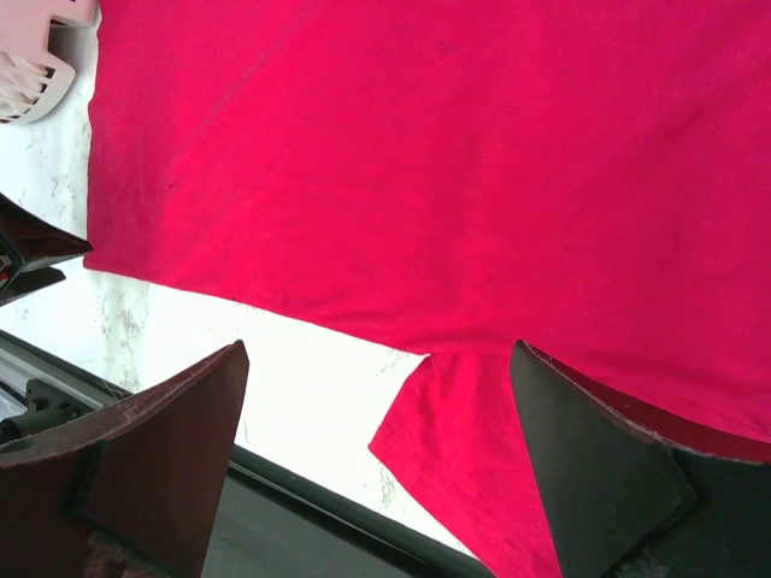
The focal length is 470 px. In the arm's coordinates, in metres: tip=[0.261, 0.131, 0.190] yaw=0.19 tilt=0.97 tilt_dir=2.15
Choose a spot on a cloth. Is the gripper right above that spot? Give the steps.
Cloth: pixel (455, 180)
Spot straight below the gripper: (512, 321)
Error right in the picture ≈ -0.036 m
Error up in the picture ≈ 0.094 m
Picture right, in the arm's axes = (cos(yaw), sin(yaw)) = (cos(0.19), sin(0.19)) = (0.982, 0.189)
Picture up, in the arm's axes = (-sin(yaw), cos(yaw)) = (-0.189, 0.982)
Move = error right × picture right + error up × picture up = -0.036 × (0.982, 0.189) + 0.094 × (-0.189, 0.982) = (-0.053, 0.086) m
Goal = tip + move = (0.261, 0.131) + (-0.053, 0.086) = (0.208, 0.217) m
Length of the move = √((-0.053)² + 0.086²) = 0.101 m
Lined up (within 0.02 m)? 0.101 ≥ 0.02, so no
